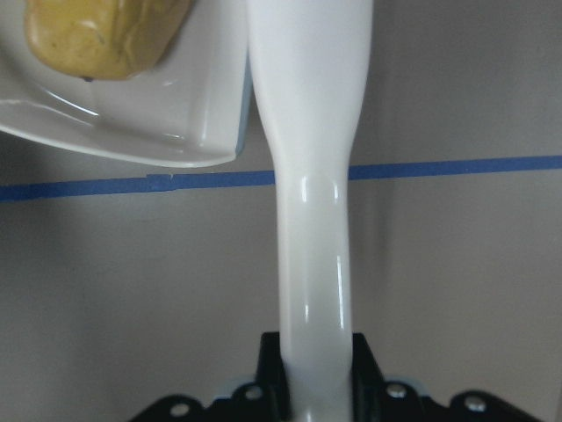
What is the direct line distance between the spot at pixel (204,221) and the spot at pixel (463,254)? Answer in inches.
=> 8
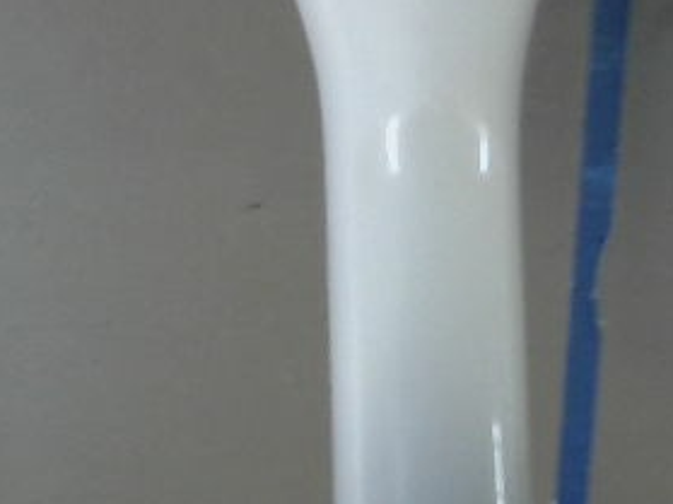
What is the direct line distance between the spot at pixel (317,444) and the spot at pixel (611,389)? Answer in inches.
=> 3
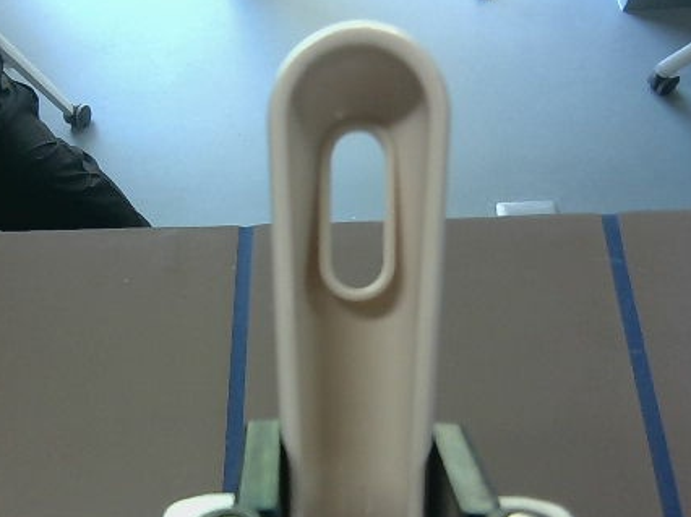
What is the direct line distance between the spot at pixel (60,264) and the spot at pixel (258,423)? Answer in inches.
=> 15
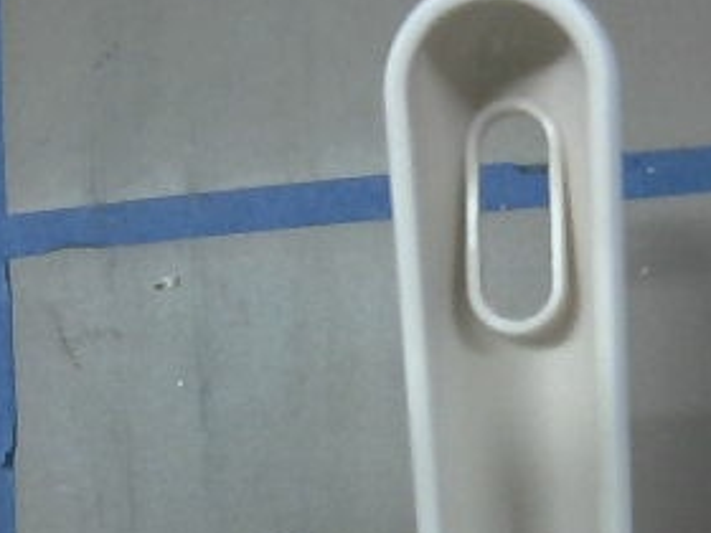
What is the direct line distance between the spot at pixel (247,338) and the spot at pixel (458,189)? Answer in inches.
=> 4
